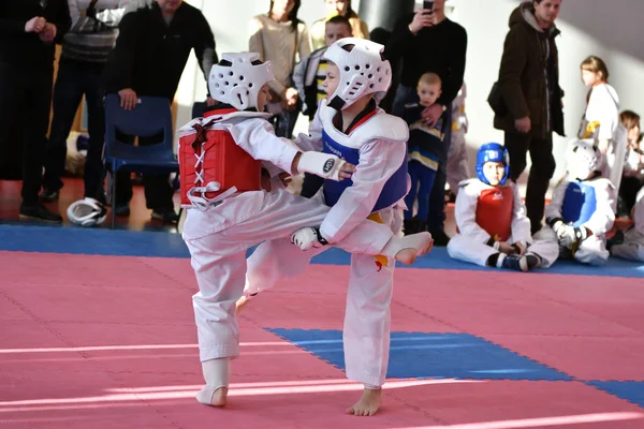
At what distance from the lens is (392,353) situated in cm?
1044

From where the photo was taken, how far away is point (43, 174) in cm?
1919

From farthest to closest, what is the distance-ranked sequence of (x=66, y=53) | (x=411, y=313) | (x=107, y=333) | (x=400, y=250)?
(x=66, y=53)
(x=411, y=313)
(x=107, y=333)
(x=400, y=250)

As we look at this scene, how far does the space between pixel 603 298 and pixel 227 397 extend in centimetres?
688

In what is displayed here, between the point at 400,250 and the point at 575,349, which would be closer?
the point at 400,250

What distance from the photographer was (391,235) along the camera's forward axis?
7871 millimetres

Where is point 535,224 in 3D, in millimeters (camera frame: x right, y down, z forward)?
(1871, 90, 18844)

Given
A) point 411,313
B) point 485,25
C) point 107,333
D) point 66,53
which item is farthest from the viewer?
point 485,25

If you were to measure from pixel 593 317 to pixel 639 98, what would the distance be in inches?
658

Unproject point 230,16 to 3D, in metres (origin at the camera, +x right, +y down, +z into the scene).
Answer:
(-1.08, -2.32, 25.16)

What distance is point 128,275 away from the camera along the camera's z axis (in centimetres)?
1289

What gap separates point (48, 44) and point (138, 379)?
7.55m

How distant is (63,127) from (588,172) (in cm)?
434

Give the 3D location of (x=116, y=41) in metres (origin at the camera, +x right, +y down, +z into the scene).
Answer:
(-1.58, -1.33, 16.52)

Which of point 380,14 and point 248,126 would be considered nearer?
point 248,126

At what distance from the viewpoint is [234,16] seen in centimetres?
2517

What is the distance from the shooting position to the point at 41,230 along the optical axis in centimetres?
1511

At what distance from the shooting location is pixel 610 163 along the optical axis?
18.9 metres

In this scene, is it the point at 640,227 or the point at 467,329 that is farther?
the point at 640,227

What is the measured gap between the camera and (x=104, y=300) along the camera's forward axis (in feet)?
37.5

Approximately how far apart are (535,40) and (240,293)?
400 inches

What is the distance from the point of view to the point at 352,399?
28.3 ft

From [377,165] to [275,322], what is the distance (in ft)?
11.6
